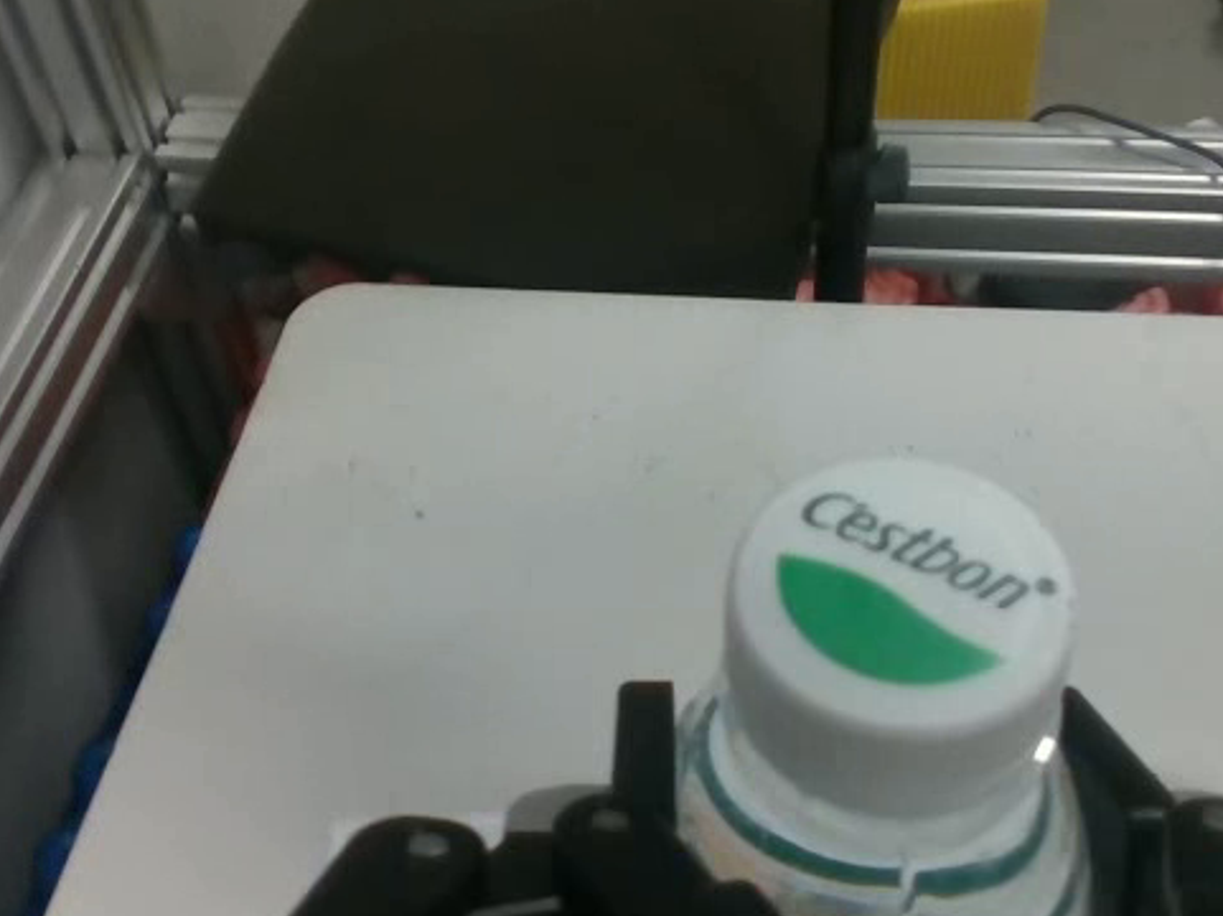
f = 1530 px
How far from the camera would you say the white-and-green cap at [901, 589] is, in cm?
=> 15.1 centimeters
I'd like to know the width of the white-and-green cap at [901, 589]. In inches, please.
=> 1.3 inches
